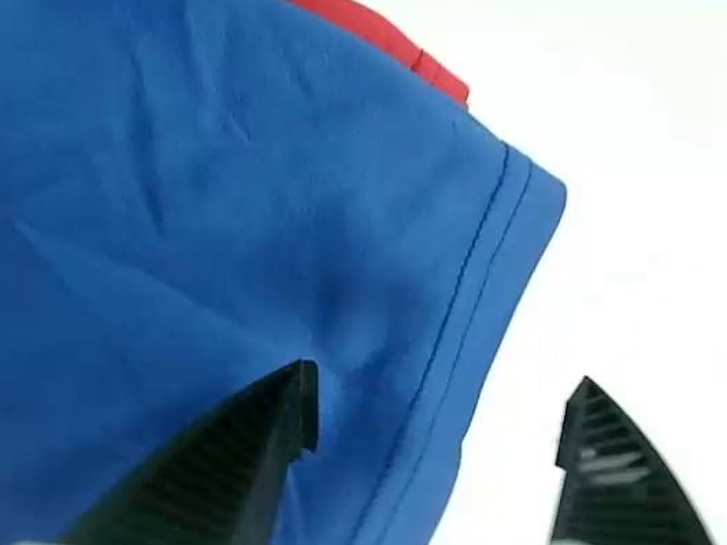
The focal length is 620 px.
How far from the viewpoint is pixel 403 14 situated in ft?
0.801

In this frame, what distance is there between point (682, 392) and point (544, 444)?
0.286 feet

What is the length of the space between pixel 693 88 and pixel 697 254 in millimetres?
82

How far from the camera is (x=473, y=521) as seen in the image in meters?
0.252

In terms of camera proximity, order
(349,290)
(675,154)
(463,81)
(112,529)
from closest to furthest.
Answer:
(112,529), (349,290), (463,81), (675,154)

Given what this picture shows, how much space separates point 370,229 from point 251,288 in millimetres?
43

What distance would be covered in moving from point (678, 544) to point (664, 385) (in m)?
0.241

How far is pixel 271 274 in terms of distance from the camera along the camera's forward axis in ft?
0.624

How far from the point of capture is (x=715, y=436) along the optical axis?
1.026 ft

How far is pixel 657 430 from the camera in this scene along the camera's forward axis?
298 mm

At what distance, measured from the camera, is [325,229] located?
0.197 meters

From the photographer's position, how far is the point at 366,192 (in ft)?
0.658

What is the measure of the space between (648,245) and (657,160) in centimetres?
4.1

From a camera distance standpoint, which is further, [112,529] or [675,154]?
[675,154]

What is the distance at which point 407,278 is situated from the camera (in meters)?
0.202

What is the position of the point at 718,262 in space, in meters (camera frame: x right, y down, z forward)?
(0.180, -0.005, 0.317)

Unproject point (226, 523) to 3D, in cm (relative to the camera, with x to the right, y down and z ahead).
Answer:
(-1.9, 3.6, 8.6)

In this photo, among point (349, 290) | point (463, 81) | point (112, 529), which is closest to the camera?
point (112, 529)

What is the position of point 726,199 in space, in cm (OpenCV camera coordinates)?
(18.5, -3.7, 32.1)

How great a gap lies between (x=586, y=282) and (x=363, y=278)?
5.10 inches

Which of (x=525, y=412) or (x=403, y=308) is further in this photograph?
(x=525, y=412)

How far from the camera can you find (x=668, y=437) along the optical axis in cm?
30.0

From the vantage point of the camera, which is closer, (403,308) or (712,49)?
(403,308)
